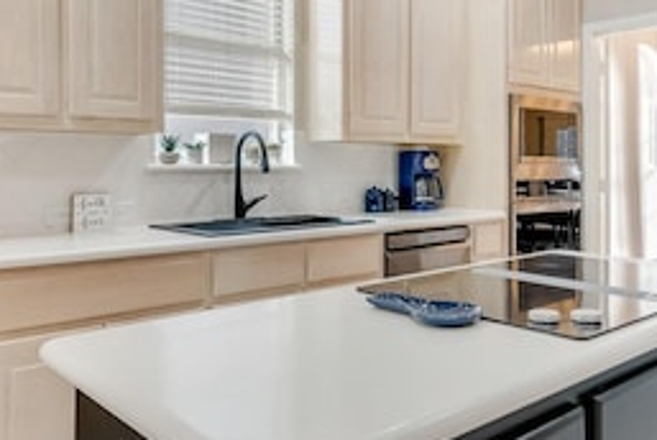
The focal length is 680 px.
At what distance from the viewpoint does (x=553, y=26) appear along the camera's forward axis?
4.10 metres

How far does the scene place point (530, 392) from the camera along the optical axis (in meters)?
0.92

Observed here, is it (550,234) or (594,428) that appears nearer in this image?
(594,428)

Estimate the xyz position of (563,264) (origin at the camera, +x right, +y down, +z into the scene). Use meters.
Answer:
(0.64, 0.12, 1.80)

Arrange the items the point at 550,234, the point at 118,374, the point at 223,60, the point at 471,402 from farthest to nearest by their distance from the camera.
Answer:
the point at 550,234
the point at 223,60
the point at 118,374
the point at 471,402

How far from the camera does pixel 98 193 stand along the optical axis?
3.05m

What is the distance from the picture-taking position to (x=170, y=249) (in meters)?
2.56

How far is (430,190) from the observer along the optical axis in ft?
13.8

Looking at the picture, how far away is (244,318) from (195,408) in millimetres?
451

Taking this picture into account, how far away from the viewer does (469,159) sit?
4150 millimetres

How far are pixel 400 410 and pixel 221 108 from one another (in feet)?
9.08

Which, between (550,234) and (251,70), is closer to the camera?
(251,70)

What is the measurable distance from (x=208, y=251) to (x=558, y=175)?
2.47 meters

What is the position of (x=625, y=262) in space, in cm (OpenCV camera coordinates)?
(82, 11, 180)

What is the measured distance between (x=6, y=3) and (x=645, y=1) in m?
3.46

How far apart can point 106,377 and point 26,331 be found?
57.4 inches

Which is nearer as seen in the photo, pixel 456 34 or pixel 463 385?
pixel 463 385

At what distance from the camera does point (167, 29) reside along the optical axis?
10.5 feet

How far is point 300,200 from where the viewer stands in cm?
375

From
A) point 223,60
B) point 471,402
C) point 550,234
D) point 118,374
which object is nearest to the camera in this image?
point 471,402

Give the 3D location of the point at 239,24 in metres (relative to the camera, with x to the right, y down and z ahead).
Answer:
(-0.42, -0.99, 3.44)

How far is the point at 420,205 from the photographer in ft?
13.6

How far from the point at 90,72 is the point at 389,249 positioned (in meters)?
1.52
